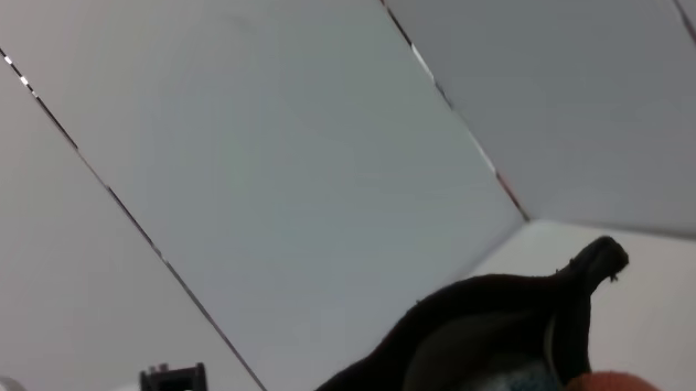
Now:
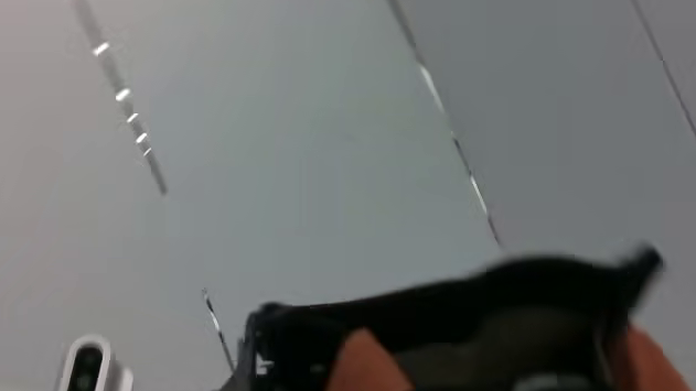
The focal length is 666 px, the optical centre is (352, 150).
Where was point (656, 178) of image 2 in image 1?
[610, 17]
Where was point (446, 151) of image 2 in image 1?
[377, 23]
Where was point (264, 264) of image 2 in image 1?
[206, 195]
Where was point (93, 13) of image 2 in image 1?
out of view
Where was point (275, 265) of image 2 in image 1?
[218, 193]
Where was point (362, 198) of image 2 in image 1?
[296, 98]
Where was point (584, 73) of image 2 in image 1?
out of view
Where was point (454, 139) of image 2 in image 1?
[384, 7]
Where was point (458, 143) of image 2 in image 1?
[389, 12]
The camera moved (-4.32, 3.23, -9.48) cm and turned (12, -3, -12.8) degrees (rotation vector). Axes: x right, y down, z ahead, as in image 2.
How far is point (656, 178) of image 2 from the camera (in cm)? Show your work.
In image 1: (610, 17)
Lens distortion: small
Corrected for the turn = (610, 17) rotated by (-12, 3, 12.8) degrees = (656, 220)
Disparity in y = 220 - 178 = 42 px
Pixels from centre = 220 - 150 = 70 px
Depth = (focal length * move down - pixels from centre * move ahead) / disparity = (666 * 3.23 - 70 * (-9.48)) / 42 = (2151.18 - (-663.6)) / 42 = 2814.78 / 42 = 67.0 cm
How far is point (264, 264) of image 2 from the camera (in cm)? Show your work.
In image 1: (206, 195)
Lens distortion: small
Corrected for the turn = (206, 195) rotated by (-12, 3, 12.8) degrees = (216, 306)
Disparity in x = 216 - 264 = -48 px
Pixels from centre = 216 - 352 = -136 px
Depth = (focal length * move right - pixels from centre * move ahead) / disparity = (666 * (-4.32) - (-136) * (-9.48)) / (-48) = (-2877.12 - 1289.28) / (-48) = -4166.4 / (-48) = 86.8 cm
